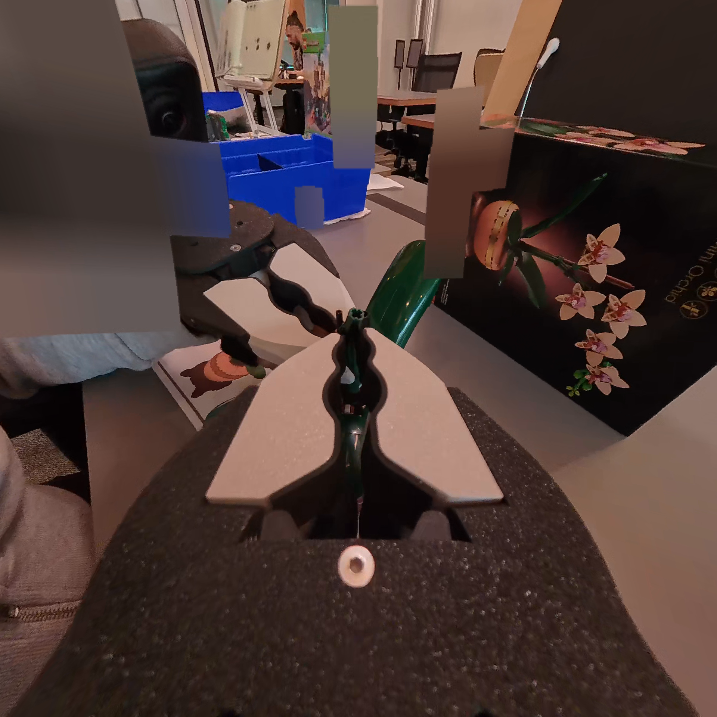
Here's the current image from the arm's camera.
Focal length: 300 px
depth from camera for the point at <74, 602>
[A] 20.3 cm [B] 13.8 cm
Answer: A
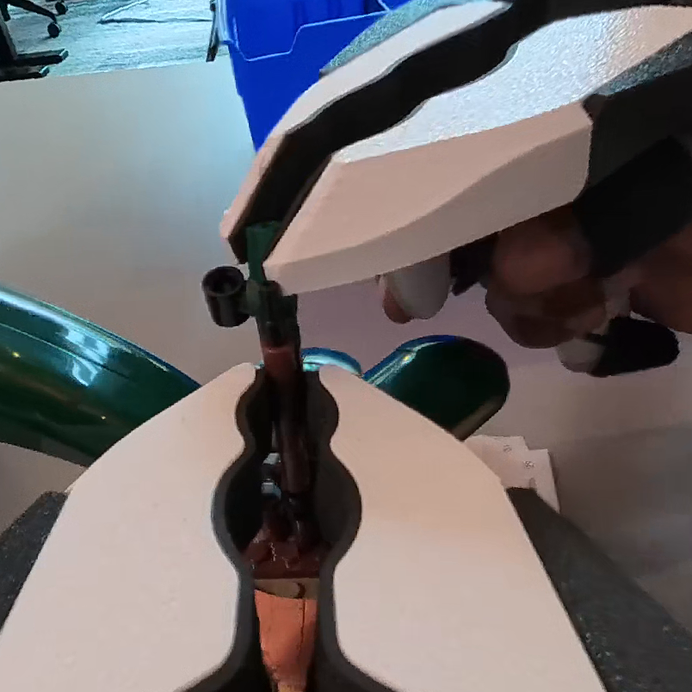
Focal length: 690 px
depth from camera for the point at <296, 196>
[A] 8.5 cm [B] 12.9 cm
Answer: B
